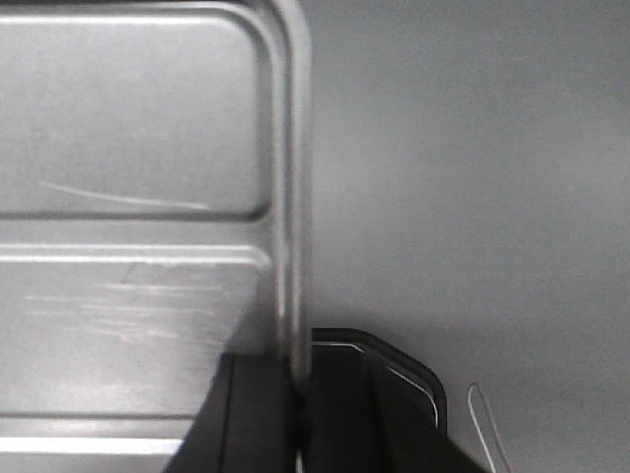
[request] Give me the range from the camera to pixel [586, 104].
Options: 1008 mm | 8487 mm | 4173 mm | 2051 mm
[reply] 1008 mm
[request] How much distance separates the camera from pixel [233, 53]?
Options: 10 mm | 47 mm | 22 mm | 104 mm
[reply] 104 mm
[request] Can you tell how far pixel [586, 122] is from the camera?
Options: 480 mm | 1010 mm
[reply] 1010 mm
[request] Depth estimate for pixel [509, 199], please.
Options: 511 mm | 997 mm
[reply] 997 mm
